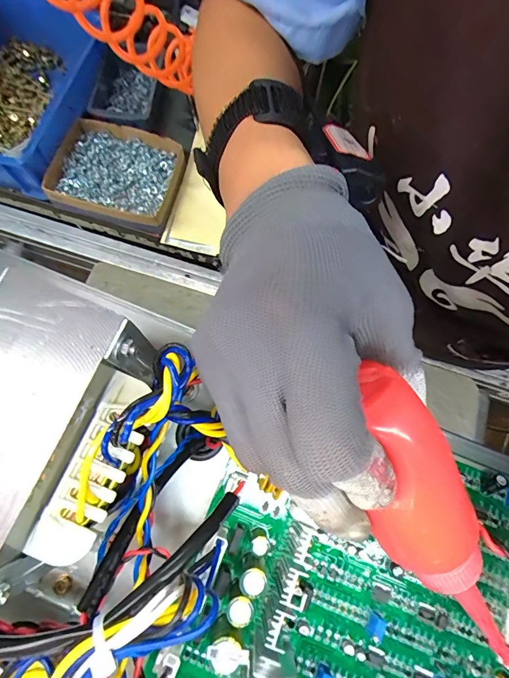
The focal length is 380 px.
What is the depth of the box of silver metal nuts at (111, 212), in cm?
58.5
